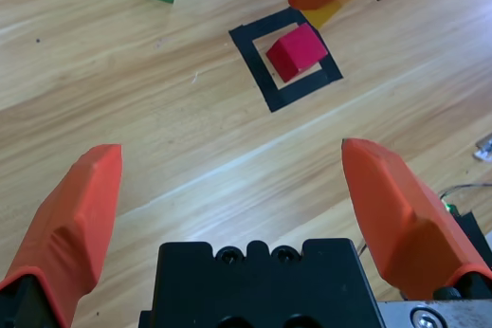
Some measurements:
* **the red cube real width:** 0.053 m
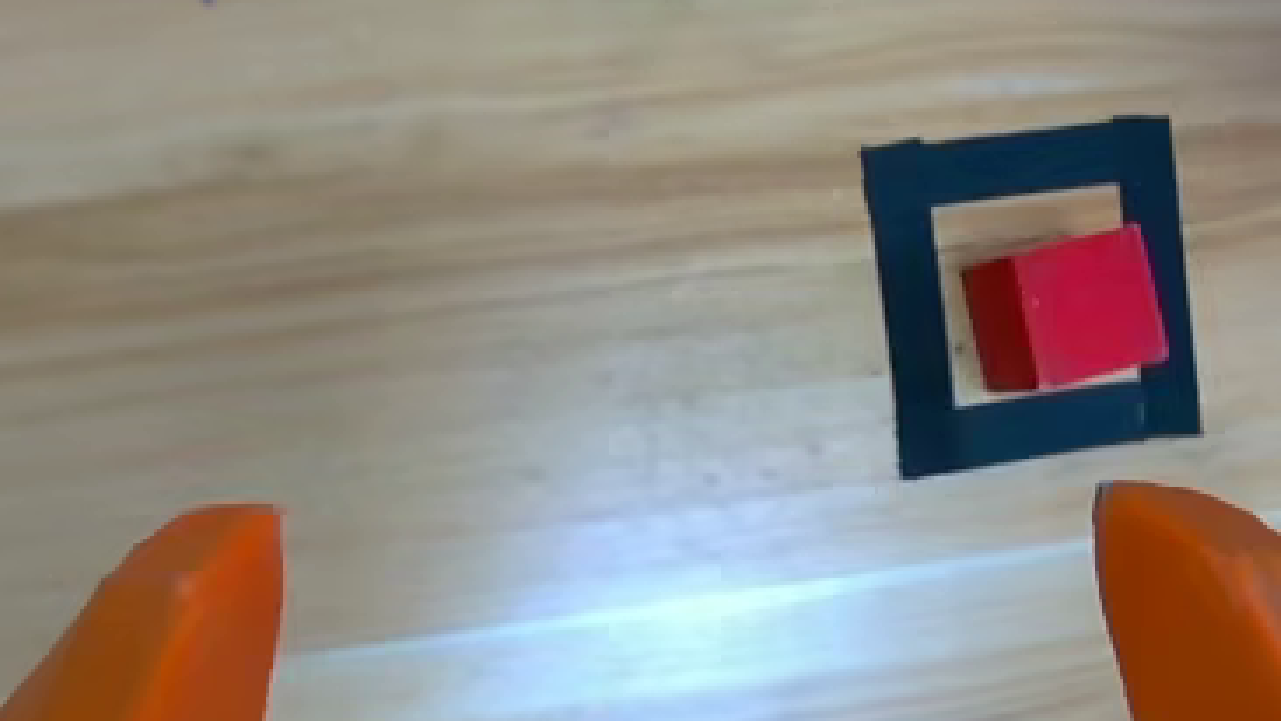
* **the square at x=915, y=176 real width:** 0.099 m
